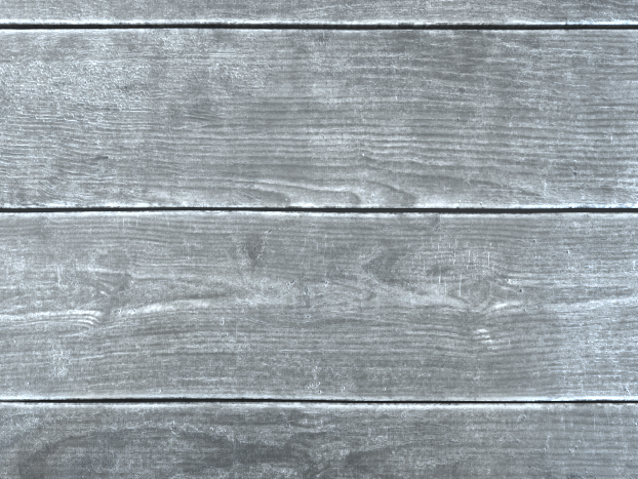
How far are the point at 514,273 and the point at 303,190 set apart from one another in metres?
0.21

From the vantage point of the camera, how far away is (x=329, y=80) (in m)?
0.84

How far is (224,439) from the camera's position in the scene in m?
0.84

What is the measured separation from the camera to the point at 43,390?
2.74ft

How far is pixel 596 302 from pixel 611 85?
20 centimetres

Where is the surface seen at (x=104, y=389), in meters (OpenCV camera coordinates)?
(-0.20, 0.13, 0.84)

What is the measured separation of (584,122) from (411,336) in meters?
0.26

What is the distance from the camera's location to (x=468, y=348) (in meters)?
0.84

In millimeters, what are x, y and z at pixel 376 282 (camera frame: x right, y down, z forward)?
(53, 39, 839)

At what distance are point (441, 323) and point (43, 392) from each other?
14.4 inches

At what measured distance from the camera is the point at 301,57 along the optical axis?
33.1 inches

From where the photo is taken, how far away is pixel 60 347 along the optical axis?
0.83 metres

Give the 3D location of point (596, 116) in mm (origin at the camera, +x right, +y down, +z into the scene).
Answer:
(260, -116, 844)

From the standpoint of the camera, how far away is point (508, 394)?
0.84m

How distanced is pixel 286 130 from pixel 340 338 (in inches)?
7.8

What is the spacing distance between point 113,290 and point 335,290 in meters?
0.20

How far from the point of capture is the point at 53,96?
2.74 ft

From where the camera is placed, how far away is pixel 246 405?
84cm
